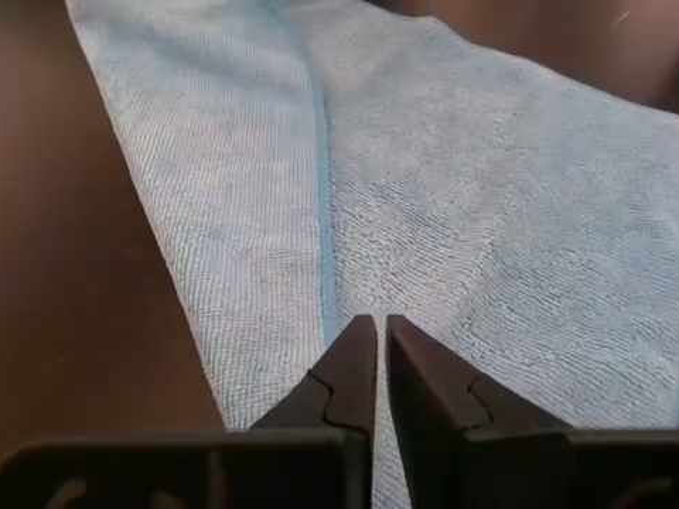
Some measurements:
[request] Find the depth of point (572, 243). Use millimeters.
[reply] 197 millimeters
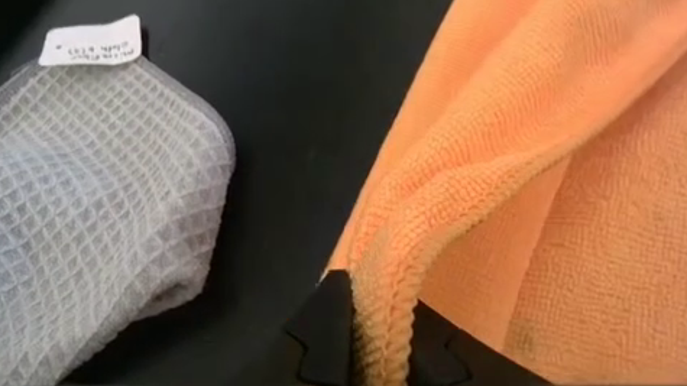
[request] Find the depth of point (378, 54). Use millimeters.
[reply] 204 millimeters
